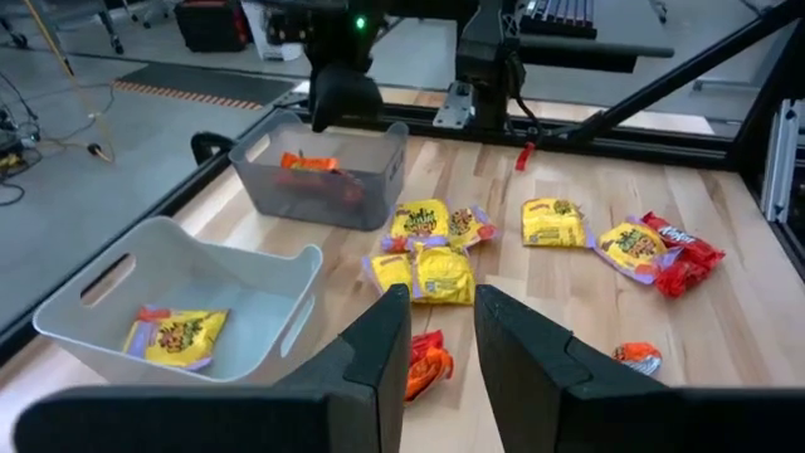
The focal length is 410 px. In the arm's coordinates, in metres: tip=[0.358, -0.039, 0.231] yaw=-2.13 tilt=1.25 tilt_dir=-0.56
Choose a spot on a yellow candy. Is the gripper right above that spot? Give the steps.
Yellow candy: at (555, 228)
Going straight down, the gripper lands: below the picture
Gap right in the picture ≈ 0.162 m
Gap up in the picture ≈ 0.297 m
Picture right, in the arm's axes = (cos(yaw), sin(yaw)) = (cos(-2.13), sin(-2.13)) = (-0.531, -0.848)
Picture up, in the arm's axes = (-sin(yaw), cos(yaw)) = (0.848, -0.531)
Move = gap right * picture right + gap up * picture up = 0.162 * (-0.531, -0.848) + 0.297 * (0.848, -0.531) = (0.166, -0.295) m
Goal = tip + move = (0.358, -0.039) + (0.166, -0.295) = (0.524, -0.334) m
Distance to move = sqrt(0.166^2 + (-0.295)^2) = 0.338 m
Lined up (within 0.02 m)? 0.338 >= 0.02, so no
